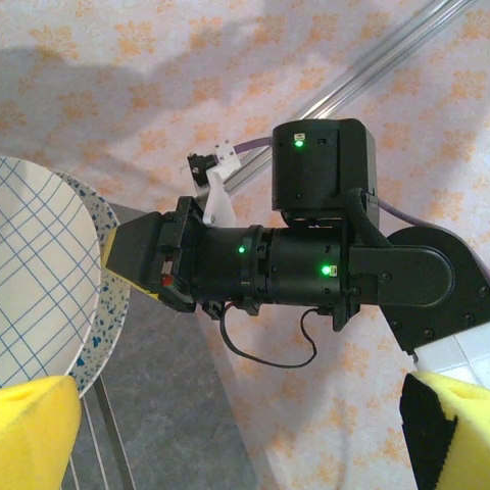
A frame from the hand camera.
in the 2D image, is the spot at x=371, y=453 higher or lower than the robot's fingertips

In the 2D image, the spot at x=371, y=453 appears lower than the robot's fingertips.

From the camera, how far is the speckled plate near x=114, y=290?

317 millimeters, roughly.

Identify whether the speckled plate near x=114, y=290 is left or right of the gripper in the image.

For the speckled plate near x=114, y=290, it's left.

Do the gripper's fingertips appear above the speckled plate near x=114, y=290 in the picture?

No.

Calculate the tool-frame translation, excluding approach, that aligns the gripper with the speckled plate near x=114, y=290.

You'd move 98 millimeters to the left and 97 millimeters down.

